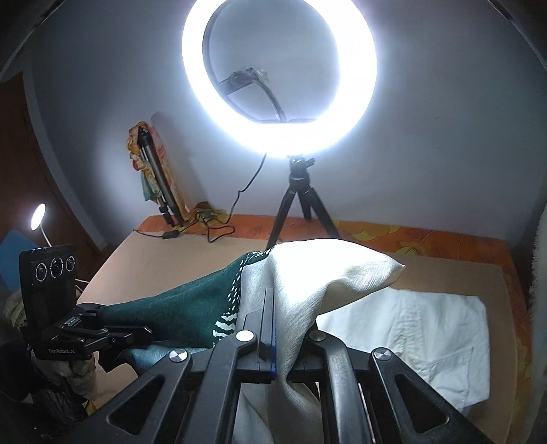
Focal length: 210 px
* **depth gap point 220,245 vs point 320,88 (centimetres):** 19.5
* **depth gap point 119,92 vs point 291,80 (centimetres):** 12.3
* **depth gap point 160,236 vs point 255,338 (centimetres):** 51.8
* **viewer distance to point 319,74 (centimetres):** 26.9
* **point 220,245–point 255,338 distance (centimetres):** 42.2
